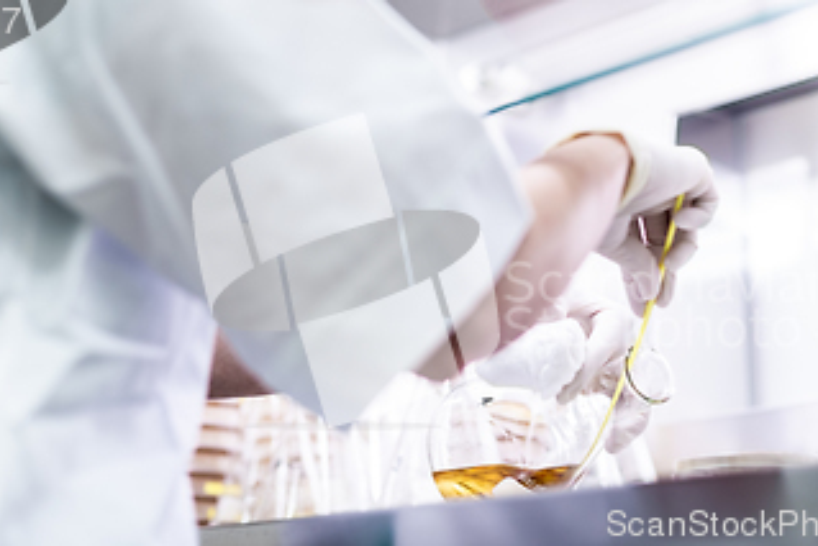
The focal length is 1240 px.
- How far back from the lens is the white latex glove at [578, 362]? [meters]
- roughly 1.083 m
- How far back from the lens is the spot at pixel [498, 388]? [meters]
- roughly 1.082 m
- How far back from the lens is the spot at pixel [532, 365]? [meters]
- roughly 1.066 m
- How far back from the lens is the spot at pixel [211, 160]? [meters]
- roughly 0.871 m
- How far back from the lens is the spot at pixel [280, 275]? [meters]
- roughly 0.914 m
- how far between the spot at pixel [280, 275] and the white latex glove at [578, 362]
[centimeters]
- roughly 29.4 cm
